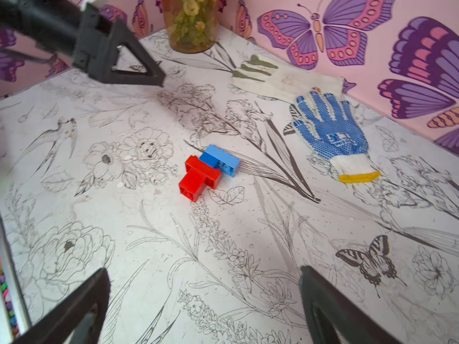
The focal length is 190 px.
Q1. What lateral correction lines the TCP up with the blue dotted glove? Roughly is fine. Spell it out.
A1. Right by ten inches

